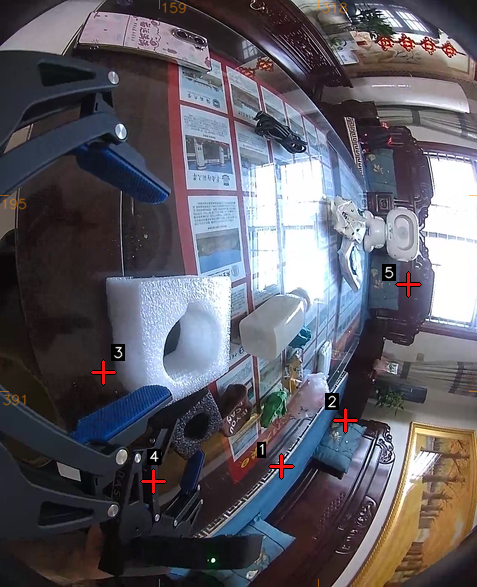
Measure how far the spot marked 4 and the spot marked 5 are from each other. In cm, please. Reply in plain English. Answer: Just about 234.2 cm.
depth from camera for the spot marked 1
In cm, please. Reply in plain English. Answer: Around 79.5 cm.
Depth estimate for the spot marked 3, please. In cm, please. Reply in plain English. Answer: Around 15.2 cm.
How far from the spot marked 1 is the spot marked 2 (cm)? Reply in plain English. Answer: Approximately 102.5 cm.
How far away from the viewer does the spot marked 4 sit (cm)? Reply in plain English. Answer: Its depth is about 11.9 cm.
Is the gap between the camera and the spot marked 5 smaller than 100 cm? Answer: no
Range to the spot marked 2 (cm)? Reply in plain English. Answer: Approximately 148.6 cm.
